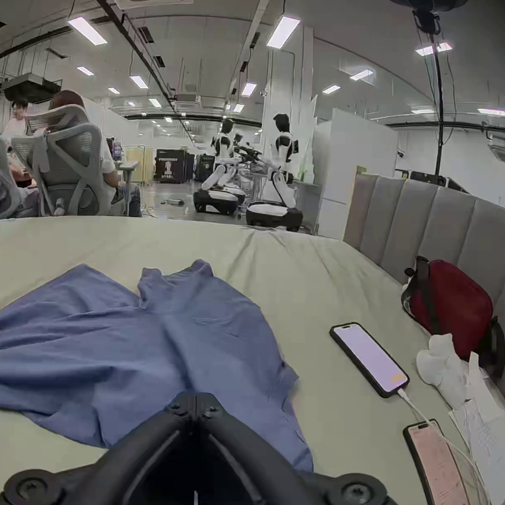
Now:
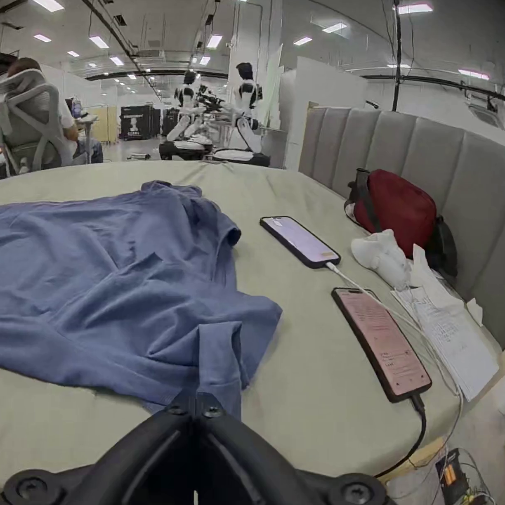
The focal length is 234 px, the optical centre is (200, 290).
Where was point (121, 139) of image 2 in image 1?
[154, 181]
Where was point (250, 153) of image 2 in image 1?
[284, 208]
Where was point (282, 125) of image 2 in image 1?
[316, 179]
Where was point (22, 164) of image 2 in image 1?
[58, 205]
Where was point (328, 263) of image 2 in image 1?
[399, 390]
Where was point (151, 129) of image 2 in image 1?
[184, 173]
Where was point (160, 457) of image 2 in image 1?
on the gripper
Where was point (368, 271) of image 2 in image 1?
[429, 388]
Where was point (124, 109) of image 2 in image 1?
[159, 152]
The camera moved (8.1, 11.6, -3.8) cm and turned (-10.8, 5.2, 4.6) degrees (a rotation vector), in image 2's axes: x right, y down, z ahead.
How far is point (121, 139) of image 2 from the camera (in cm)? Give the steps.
Match in image 1: (154, 181)
Lens distortion: too large to triangulate
Estimated depth ≈ 579.4 cm
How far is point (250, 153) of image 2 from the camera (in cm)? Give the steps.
Match in image 1: (284, 208)
Lens distortion: too large to triangulate
Estimated depth ≈ 251.1 cm
